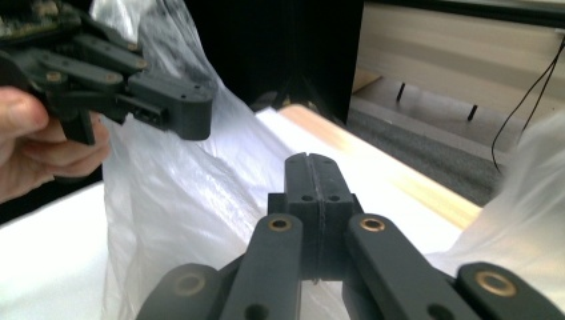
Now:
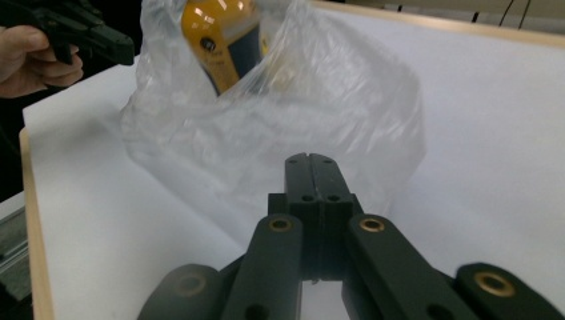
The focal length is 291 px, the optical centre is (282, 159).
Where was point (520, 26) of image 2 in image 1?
[522, 130]
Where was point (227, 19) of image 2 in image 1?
out of view
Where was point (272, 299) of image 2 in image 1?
on the gripper
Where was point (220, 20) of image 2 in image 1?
out of view
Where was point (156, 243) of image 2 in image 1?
out of view
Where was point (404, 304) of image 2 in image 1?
on the gripper
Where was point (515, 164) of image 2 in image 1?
out of view
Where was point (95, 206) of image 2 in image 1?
out of view
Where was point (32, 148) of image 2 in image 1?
out of view
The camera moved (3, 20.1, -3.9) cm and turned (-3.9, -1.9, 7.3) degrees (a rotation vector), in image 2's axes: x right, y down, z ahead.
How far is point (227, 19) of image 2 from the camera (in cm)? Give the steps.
Match in image 1: out of view, so can't triangulate
Depth by eye ≈ 19.9 cm
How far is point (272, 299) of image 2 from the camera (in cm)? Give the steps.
Match in image 1: it moves with the camera, so can't triangulate
Depth by eye ≈ 4.9 cm
